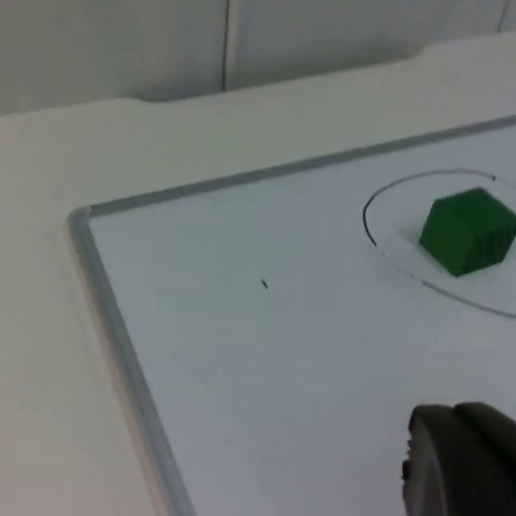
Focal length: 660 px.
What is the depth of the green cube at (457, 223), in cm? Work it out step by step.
Real size: about 7.6 cm
Edges: (433, 205), (503, 258)
Size in pixels = sqrt((503 - 433)^2 + (258 - 205)^2) = 88 px
Depth = focal length * real size / size in pixels = 660 * 7.6 / 88 = 57.0 cm
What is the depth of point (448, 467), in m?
0.095
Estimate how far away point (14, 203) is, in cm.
62.0
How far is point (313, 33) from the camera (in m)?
0.825
